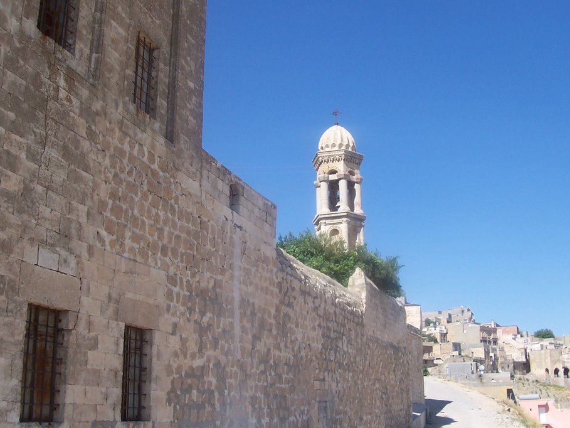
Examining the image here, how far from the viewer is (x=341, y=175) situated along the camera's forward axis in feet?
120

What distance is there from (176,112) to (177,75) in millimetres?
538

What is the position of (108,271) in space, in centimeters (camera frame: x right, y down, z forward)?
(-184, 60, 672)

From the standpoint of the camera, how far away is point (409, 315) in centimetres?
4171

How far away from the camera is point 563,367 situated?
7451cm

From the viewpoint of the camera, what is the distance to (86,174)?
655cm

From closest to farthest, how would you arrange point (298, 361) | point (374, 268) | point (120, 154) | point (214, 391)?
1. point (120, 154)
2. point (214, 391)
3. point (298, 361)
4. point (374, 268)

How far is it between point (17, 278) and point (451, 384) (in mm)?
42706

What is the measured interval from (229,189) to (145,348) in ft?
10.5

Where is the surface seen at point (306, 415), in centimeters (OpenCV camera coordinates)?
(41, 378, 1203)

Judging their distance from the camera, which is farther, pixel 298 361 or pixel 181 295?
pixel 298 361

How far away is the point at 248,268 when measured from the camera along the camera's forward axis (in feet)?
33.6

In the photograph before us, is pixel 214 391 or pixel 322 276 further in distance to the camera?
pixel 322 276

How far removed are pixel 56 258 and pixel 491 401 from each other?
1150 inches

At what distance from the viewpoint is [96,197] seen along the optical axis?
6.65 m

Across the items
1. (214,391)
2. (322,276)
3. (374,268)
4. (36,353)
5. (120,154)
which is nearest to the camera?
(36,353)

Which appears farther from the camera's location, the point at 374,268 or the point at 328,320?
the point at 374,268

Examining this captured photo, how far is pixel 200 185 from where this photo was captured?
894 centimetres

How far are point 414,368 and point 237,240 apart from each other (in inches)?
835

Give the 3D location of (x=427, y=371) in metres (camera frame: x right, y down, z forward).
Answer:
(12.29, 13.56, 54.89)

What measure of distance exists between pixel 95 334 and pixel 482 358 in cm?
6968

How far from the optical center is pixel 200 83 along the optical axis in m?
9.18

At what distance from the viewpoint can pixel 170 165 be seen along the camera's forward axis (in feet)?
26.8
